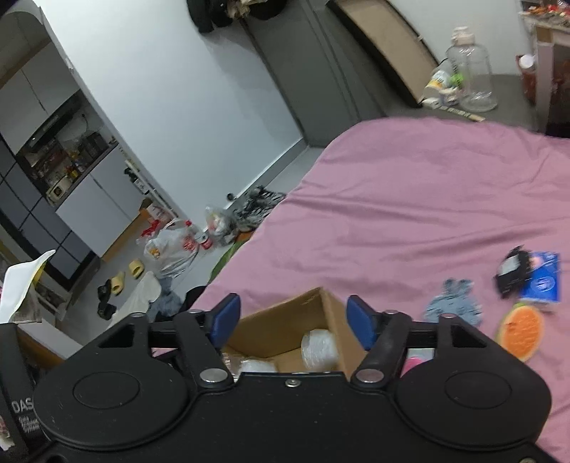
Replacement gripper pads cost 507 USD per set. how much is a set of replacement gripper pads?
A set of replacement gripper pads costs 507 USD.
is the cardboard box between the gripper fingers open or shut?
The cardboard box is open at the top.
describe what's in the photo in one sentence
Two black gripper fingers are over a cardboard box by a pink-covered surface with a few small objects on it, with a cluttered floor and kitchen-like cabinets in the background.
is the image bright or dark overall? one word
Bright
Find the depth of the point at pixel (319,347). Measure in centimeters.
27.0
